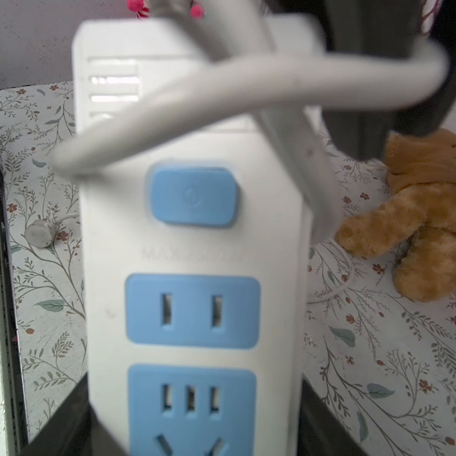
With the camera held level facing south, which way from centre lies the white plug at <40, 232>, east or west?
East
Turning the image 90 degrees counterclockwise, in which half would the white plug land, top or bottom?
Bottom
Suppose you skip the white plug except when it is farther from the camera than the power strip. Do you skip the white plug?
No
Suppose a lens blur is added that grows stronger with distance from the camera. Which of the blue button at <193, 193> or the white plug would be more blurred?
The white plug
